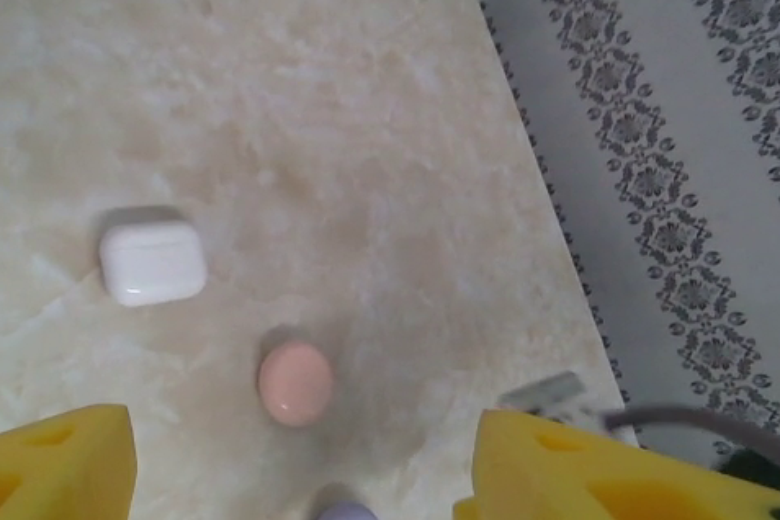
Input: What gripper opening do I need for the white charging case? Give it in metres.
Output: 0.06 m
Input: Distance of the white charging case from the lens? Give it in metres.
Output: 0.35 m
